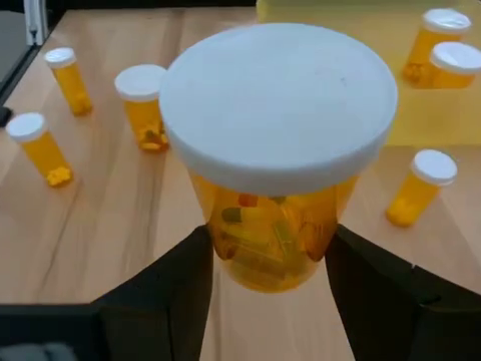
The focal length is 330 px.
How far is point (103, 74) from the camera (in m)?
0.385
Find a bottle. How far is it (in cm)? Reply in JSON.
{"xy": [431, 175], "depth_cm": 20.8}
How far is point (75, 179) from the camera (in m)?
0.280
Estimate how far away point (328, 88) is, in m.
0.062
